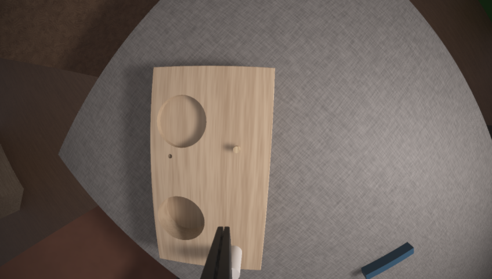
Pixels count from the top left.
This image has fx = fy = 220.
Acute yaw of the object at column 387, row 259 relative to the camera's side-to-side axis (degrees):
22°
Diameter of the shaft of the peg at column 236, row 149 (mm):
6 mm
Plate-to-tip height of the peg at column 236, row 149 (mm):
7 mm
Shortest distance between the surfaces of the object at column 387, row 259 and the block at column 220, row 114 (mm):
158 mm
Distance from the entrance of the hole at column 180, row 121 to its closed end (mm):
8 mm
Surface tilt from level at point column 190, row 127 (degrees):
0°
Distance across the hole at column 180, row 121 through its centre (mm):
51 mm
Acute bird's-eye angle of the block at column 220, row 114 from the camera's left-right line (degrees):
87°
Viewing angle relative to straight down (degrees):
6°
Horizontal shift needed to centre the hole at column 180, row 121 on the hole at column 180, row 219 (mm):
103 mm
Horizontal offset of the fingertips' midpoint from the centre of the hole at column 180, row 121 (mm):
82 mm
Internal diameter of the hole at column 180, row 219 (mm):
53 mm
